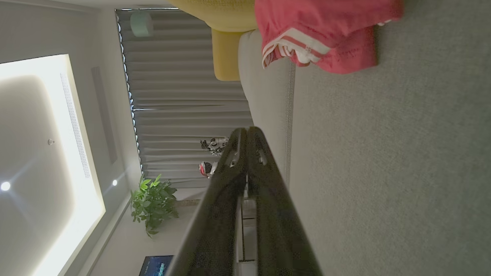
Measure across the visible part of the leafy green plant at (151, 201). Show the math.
True span ≈ 62.4 cm
Edges: (139, 186), (166, 219)
Span in the image = √((166 - 139)² + (219 - 186)²) = 43 px
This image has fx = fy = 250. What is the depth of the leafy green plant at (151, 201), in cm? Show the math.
Depth = focal length × true span / span in the image = 250 × 62.4 / 43 = 362.8 cm
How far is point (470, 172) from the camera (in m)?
0.12
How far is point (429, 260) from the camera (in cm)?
14.7
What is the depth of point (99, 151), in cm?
349.3
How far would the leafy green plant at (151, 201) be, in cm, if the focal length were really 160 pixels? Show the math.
Depth = focal length × true span / span in the image = 160 × 62.4 / 43 = 232.2 cm
